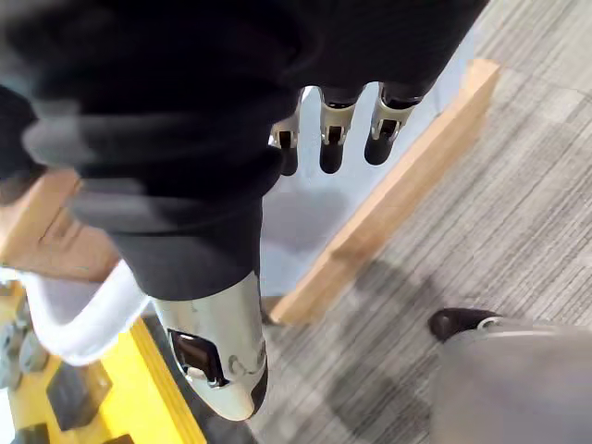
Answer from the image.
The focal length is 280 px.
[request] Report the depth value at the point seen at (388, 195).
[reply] Approximately 18.0 in.
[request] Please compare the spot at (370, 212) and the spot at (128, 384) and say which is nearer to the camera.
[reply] The spot at (370, 212) is the nearer one.
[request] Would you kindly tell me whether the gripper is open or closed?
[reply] It appears open.
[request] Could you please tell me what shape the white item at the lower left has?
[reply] It is curved, roughly like a letter U.
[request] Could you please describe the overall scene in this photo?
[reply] A black and metallic robotic hand reaches in from the top of the view, above a pale surface with a wooden edge. At the lower left there is a bright yellow object with dark and grey pieces on it, next to a curved white item. Grey streaked carpet covers the floor on the right.
